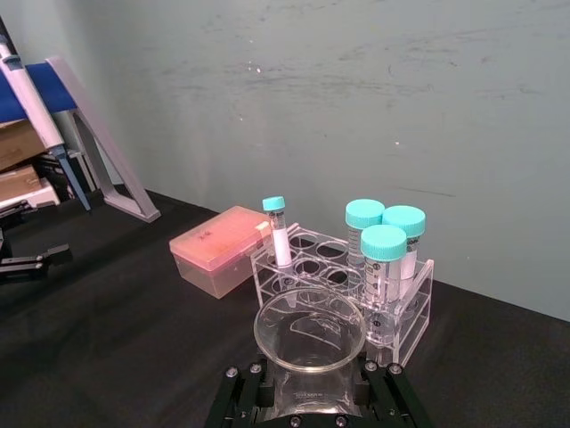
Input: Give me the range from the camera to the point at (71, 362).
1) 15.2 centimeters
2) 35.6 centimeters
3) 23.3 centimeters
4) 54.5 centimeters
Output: 2
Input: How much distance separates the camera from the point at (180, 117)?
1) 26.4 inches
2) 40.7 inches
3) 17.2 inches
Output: 2
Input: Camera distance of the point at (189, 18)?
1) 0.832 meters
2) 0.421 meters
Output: 1
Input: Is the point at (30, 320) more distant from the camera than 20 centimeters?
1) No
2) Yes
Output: 2
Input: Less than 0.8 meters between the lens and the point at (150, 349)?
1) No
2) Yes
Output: 2
